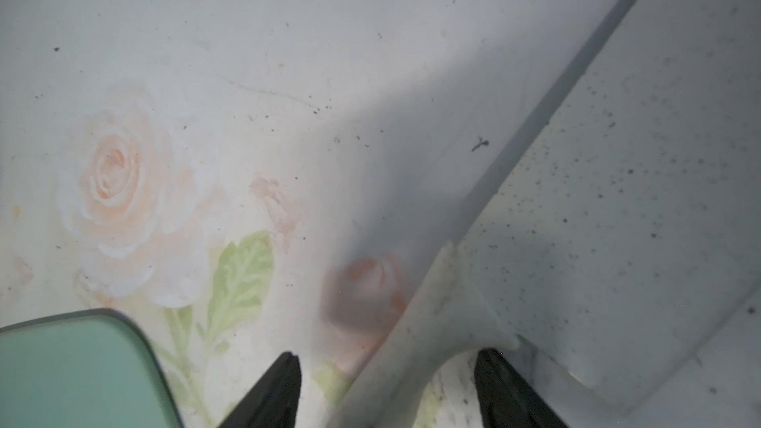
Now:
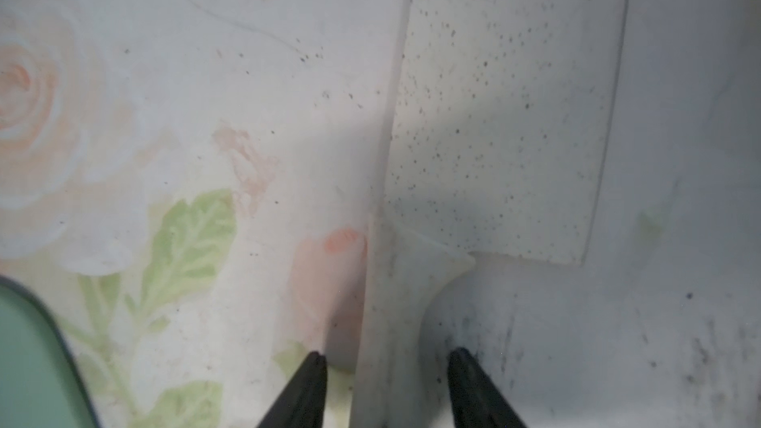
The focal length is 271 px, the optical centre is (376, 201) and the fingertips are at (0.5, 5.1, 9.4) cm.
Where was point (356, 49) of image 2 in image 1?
[360, 96]
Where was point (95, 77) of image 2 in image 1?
[165, 150]
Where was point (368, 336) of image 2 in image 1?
[391, 348]
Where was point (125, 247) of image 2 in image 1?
[194, 283]
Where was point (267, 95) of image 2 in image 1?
[289, 147]
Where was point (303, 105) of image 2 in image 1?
[319, 151]
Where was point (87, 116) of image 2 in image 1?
[162, 182]
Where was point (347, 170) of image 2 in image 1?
[361, 205]
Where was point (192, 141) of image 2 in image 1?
[235, 193]
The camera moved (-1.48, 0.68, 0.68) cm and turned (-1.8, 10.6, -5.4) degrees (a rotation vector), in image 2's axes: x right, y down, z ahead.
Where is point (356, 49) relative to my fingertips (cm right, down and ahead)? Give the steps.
Same point in image 1: (360, 96)
Lens distortion: small
With the camera's turn undone = (360, 96) rotated by (1.8, -10.6, 5.4) degrees = (319, 80)
Disparity in x = 319 − 356 = -37 px
Pixels from centre = 319 − 376 = -57 px
Depth = (focal length × move right − pixels from centre × move ahead) / disparity = (271 × (-1.48) − (-57) × 0.68) / (-37) = (-401.08 − (-38.76)) / (-37) = -362.32 / (-37) = 9.8 cm
Right of the camera ≈ -0.7 cm
Down from the camera ≈ -5.1 cm
Offset = (right, down, depth) − fingertips = (-0.7, -5.1, 9.8) − (0.5, 5.1, 9.4) = (-1.2, -10.2, 0.4) cm
Between the fingers? no
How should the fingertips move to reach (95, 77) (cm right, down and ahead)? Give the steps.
Same point in image 1: (165, 150)
Lens distortion: small, but non-square pixels can throw off triangulation
Estimated depth ≈ 10.3 cm
Right of the camera ≈ -10.7 cm
Down from the camera ≈ -4.4 cm
Offset = (right, down, depth) − fingertips = (-10.7, -4.4, 10.3) − (0.5, 5.1, 9.4) = (-11.2, -9.5, 0.9) cm
Between the fingers? no
